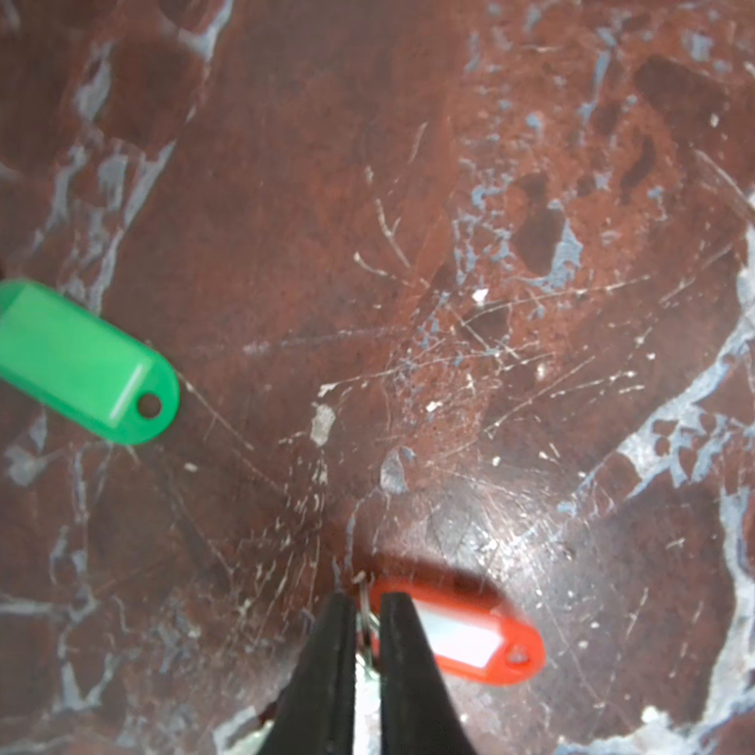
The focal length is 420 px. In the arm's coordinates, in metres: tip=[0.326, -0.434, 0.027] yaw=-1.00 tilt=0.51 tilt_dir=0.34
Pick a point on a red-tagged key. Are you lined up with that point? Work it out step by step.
Red-tagged key: pixel (465, 638)
Where the gripper would land: (360, 587)
Gap right in the image ≈ 0.025 m
Gap up in the image ≈ -0.010 m
Image right, in the arm's axes = (cos(yaw), sin(yaw)) = (cos(-1.00), sin(-1.00)) = (0.540, -0.841)
Image up, in the arm's axes = (-sin(yaw), cos(yaw)) = (0.841, 0.540)
Move = gap right × image right + gap up × image up = 0.025 × (0.540, -0.841) + (-0.010) × (0.841, 0.540) = (0.005, -0.026) m
Target = tip + move = (0.326, -0.434) + (0.005, -0.026) = (0.331, -0.460) m
Distance to move = √(0.005² + (-0.026)²) = 0.026 m
Lined up (within 0.02 m)? 0.026 ≥ 0.02, so no
